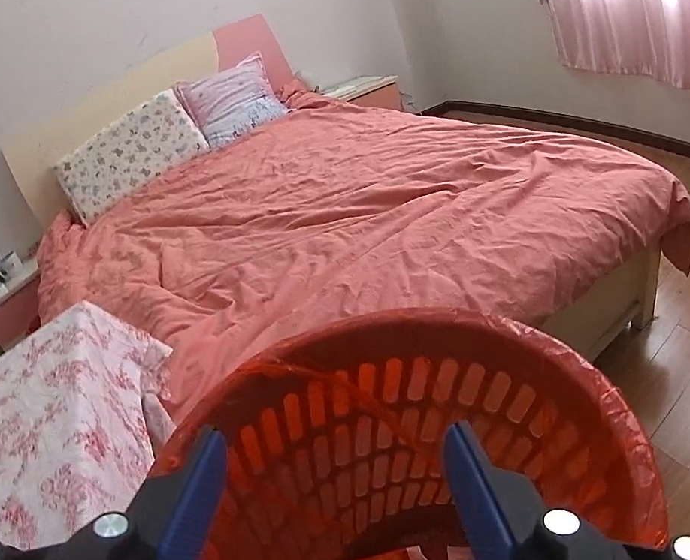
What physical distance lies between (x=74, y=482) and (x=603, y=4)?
8.053 ft

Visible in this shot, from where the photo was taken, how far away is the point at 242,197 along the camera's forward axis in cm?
139.8

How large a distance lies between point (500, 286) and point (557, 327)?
0.265 m

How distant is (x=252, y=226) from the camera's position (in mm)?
1181

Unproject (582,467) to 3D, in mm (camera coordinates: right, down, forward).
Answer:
(131, 100, 215)

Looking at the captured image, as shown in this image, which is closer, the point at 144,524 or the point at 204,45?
the point at 144,524

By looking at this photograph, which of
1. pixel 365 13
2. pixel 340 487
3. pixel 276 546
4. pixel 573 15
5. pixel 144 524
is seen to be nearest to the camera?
pixel 144 524

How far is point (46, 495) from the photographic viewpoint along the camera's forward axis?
0.780 ft

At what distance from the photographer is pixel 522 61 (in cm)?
233.4

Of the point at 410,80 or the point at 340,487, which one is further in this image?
the point at 410,80

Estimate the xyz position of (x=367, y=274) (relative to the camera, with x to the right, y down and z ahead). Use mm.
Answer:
(37, -10, 778)

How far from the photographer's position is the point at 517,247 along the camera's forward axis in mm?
723

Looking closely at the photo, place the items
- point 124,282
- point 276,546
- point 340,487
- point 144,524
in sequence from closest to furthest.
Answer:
point 144,524
point 276,546
point 340,487
point 124,282

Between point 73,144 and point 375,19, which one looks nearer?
point 73,144

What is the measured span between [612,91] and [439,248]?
6.310 ft

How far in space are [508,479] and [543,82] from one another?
2.729m

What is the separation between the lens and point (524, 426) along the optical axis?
0.270 metres

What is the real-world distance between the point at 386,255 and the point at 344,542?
52.1 cm

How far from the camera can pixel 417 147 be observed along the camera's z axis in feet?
4.152

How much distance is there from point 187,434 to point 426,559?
25.4cm

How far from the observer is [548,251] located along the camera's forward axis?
0.706 metres

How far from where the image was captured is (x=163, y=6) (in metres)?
1.925

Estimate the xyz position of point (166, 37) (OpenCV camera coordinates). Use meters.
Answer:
(-0.889, -1.259, 1.996)
